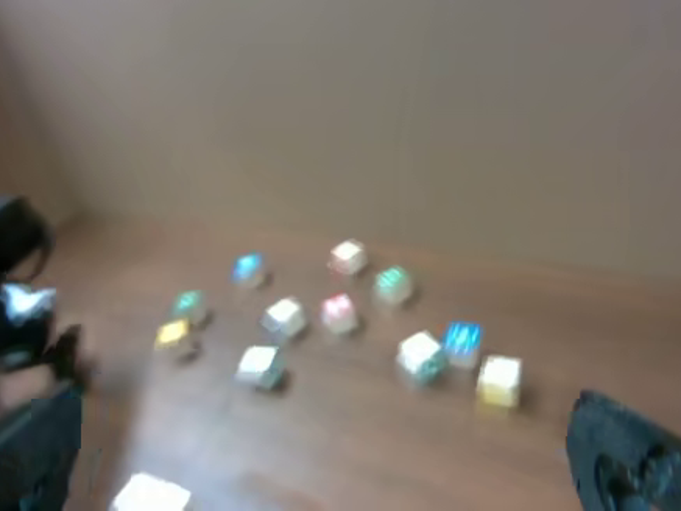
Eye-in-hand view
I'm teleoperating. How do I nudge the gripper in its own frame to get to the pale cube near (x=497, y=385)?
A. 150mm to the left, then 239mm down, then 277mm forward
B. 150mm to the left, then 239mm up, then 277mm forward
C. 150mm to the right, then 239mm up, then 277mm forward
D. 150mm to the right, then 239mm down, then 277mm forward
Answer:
D
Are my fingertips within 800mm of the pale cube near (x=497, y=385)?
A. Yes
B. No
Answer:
A
